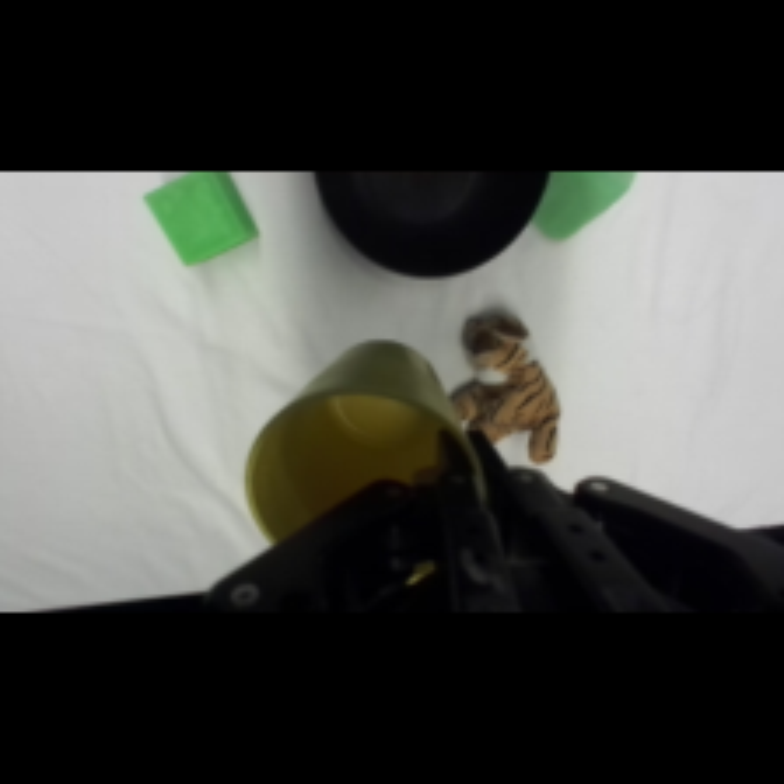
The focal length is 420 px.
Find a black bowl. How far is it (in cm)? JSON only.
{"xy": [421, 225], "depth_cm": 37.1}
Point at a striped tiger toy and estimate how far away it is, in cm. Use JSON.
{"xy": [509, 393], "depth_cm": 38.5}
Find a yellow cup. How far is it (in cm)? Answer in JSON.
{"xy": [379, 411], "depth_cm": 21.0}
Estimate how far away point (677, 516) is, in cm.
10.2
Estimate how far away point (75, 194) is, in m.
0.35
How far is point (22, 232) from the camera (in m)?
0.36
